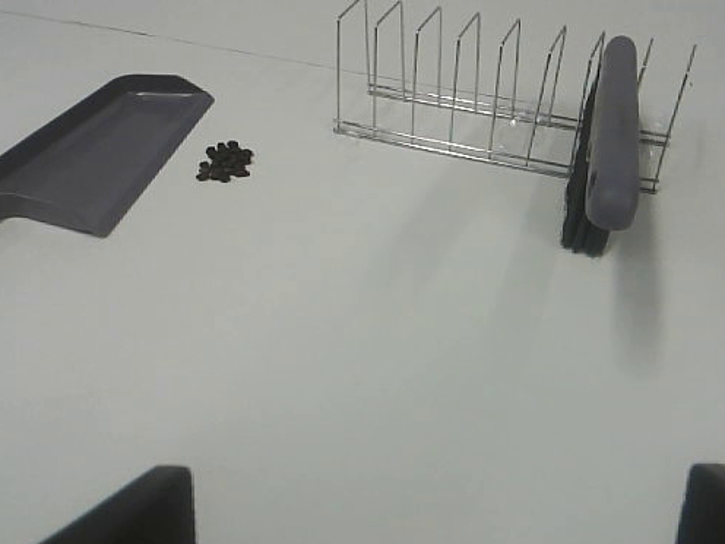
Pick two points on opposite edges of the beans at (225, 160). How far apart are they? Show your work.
Actual span ≈ 4.0 cm
Edges: (203, 159), (251, 163)
Apparent span = sqrt((251 - 203)^2 + (163 - 159)^2) = 48 px
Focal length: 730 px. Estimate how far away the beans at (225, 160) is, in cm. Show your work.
Depth = focal length * actual span / apparent span = 730 * 4.0 / 48 = 60.8 cm
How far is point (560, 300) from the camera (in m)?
0.529
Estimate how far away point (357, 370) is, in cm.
47.3
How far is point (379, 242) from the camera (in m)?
0.565
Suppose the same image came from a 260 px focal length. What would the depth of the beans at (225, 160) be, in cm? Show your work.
Depth = focal length * actual span / apparent span = 260 * 4.0 / 48 = 21.7 cm
